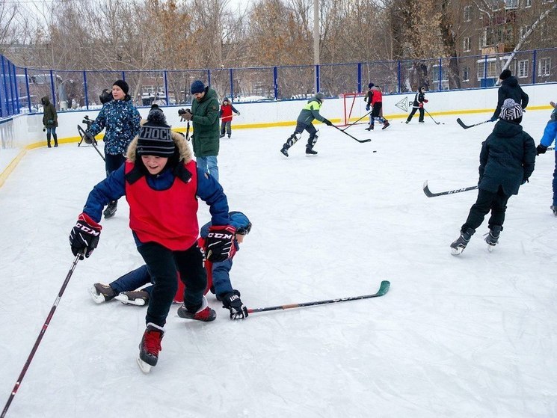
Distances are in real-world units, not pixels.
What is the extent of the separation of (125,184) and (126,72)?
16433 mm

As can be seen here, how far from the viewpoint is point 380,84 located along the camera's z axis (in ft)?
60.4

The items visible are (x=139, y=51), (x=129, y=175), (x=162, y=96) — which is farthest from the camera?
(x=139, y=51)

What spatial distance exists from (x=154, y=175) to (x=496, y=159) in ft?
8.65

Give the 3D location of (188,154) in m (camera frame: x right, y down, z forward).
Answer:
(-0.39, -0.24, 2.38)

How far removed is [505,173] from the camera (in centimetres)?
385

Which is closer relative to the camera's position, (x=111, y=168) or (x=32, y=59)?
(x=111, y=168)

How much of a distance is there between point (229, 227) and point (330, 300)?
95 centimetres

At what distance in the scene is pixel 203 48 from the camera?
2714cm

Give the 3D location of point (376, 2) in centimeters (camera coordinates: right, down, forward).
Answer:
(502, -1058, 2774)

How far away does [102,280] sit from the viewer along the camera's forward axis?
3692 millimetres

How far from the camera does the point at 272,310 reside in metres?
3.08

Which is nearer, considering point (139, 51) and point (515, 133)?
point (515, 133)

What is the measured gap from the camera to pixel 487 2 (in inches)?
1129

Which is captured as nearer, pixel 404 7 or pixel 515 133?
pixel 515 133

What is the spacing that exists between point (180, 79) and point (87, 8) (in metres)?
12.7

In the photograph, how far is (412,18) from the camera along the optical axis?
2633cm

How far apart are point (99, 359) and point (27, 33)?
30327 millimetres

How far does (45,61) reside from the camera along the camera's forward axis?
29037 millimetres

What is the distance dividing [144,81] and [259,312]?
16.1m

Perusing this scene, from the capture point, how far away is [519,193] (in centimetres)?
608

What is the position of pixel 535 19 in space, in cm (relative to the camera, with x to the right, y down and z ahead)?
(1316, -972, 2770)

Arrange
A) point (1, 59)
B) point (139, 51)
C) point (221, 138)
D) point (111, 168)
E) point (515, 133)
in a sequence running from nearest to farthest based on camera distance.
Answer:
point (515, 133) → point (111, 168) → point (1, 59) → point (221, 138) → point (139, 51)
